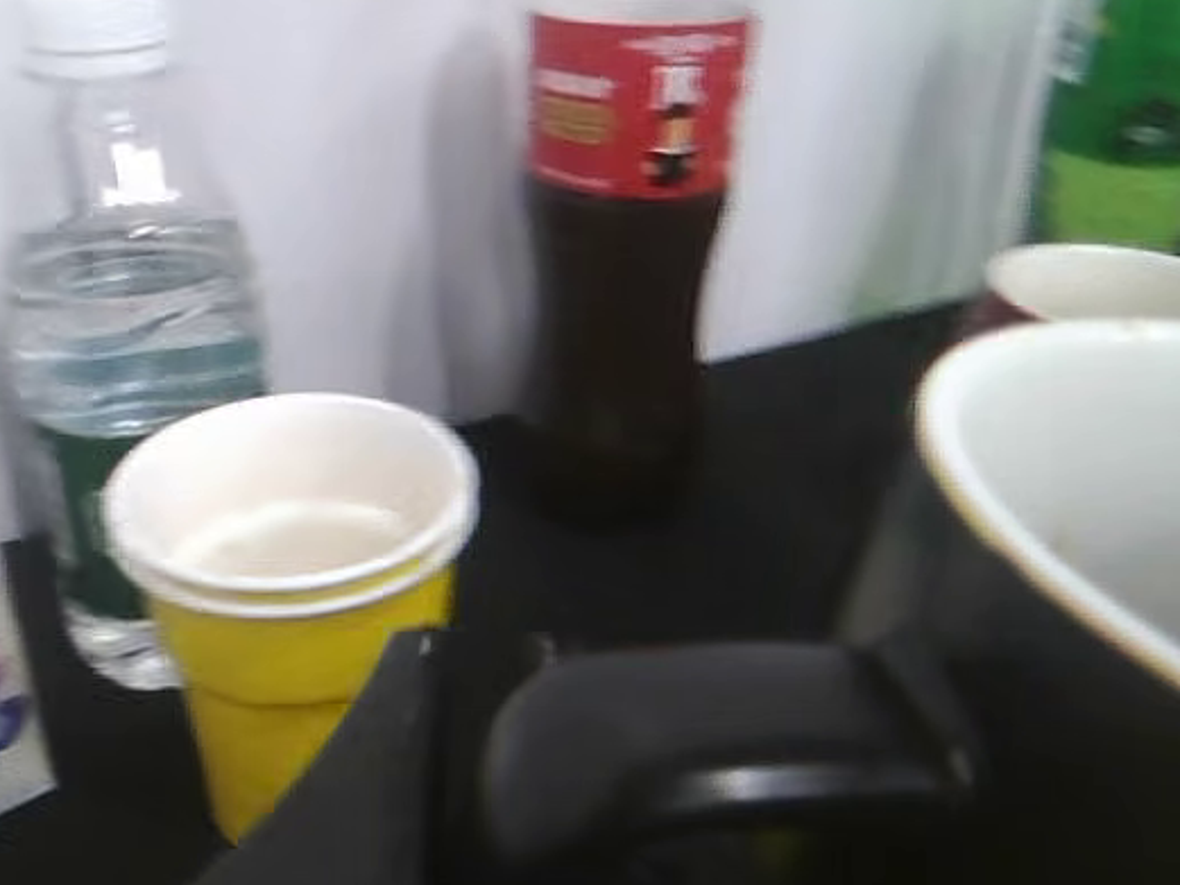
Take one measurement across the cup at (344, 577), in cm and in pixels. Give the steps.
Actual span ≈ 6.3 cm
Edges: (168, 646), (472, 529)
Apparent span = √((472 − 168)² + (646 − 529)²) = 326 px
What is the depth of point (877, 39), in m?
0.44
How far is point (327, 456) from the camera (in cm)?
25.8
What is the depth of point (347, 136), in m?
0.35
